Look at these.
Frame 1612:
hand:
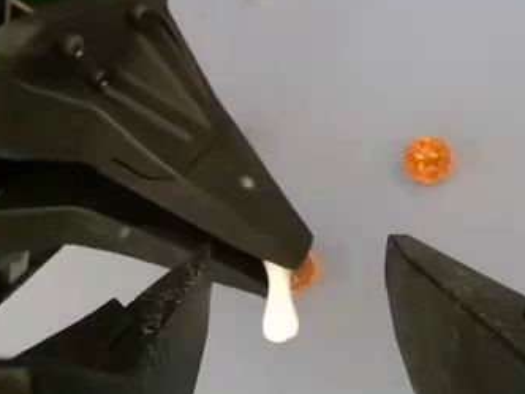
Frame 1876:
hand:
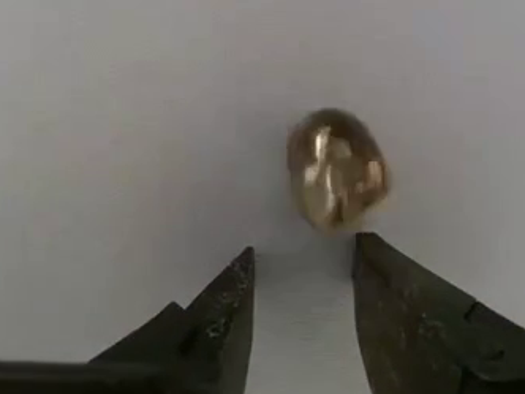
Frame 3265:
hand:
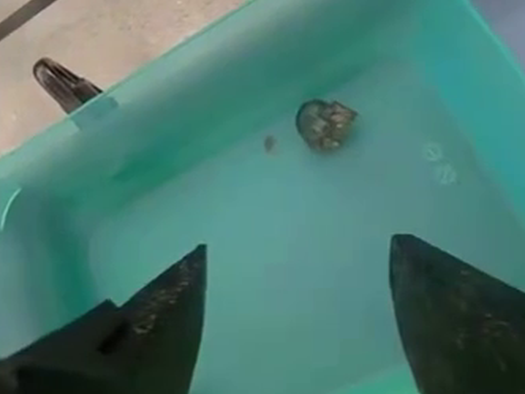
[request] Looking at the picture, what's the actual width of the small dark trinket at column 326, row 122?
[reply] 0.9 inches
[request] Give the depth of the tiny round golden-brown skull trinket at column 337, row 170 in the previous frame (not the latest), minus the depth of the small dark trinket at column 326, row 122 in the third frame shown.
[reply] -4.2 inches
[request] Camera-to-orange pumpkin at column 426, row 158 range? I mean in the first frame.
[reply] 9.8 inches
